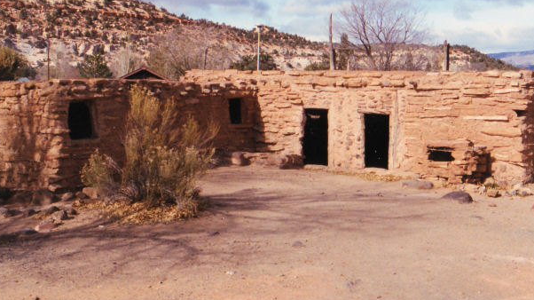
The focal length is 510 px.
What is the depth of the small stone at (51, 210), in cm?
817.2
